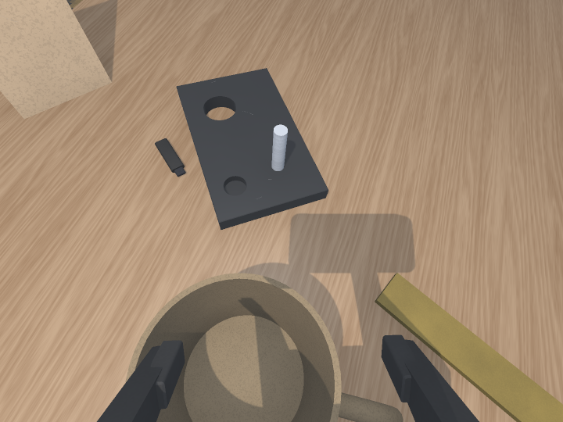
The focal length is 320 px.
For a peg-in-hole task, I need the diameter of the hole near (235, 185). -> Approx. 2 cm.
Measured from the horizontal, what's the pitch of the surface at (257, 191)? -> Approx. 0°.
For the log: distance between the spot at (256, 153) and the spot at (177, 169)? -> Approx. 7 cm.
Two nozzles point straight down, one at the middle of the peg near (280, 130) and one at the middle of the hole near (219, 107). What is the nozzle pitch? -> Approx. 9 cm.
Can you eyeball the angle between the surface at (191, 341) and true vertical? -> Approx. 3°.
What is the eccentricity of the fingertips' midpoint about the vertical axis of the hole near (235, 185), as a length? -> Approx. 14 cm.
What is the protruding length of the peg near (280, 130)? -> Approx. 5 cm.
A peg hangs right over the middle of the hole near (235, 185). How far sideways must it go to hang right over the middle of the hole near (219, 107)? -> Approx. 9 cm.
